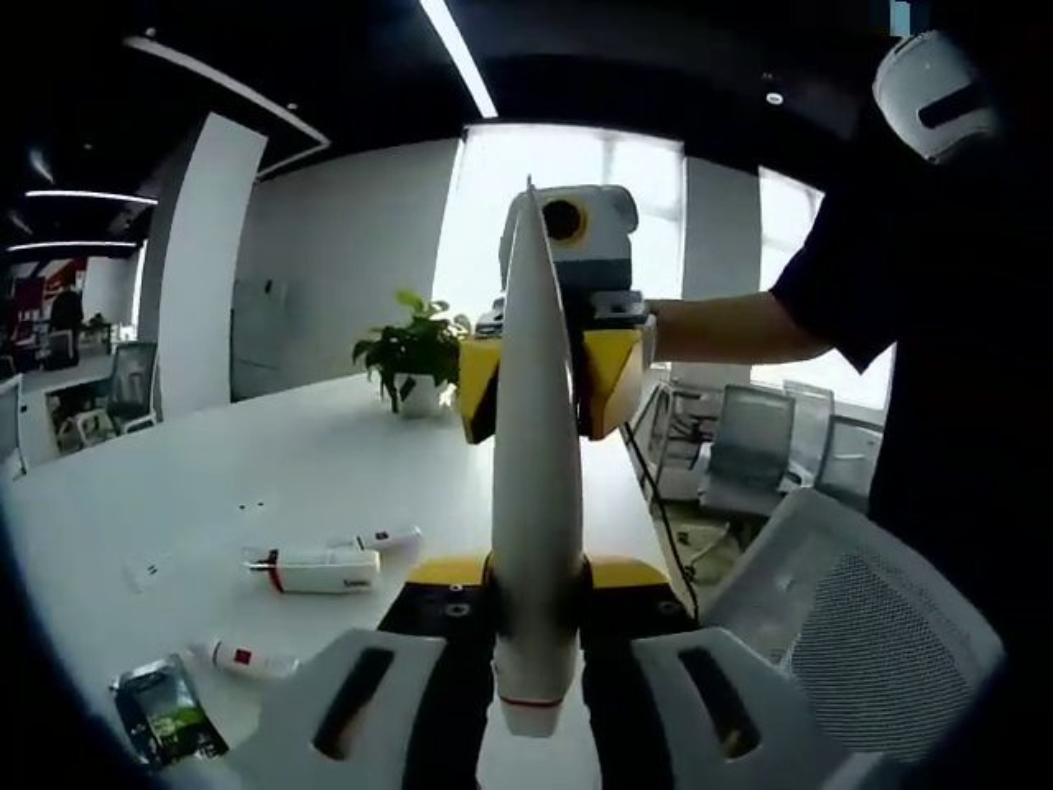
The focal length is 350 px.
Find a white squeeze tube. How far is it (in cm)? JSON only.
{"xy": [535, 558], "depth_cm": 8.7}
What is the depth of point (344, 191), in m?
2.349
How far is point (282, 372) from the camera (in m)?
2.620
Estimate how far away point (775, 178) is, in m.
1.892
